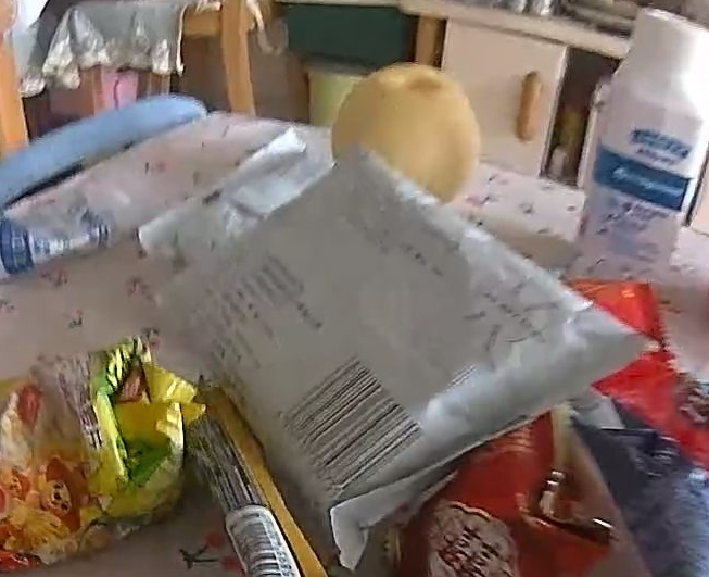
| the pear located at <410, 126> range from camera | 330 mm. |
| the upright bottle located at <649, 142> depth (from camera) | 272 mm. |
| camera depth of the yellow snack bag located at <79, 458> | 167 mm. |
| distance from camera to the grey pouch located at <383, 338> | 180 mm. |
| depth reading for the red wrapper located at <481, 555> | 135 mm. |
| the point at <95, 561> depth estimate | 166 mm. |
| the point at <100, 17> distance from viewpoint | 1312 mm. |
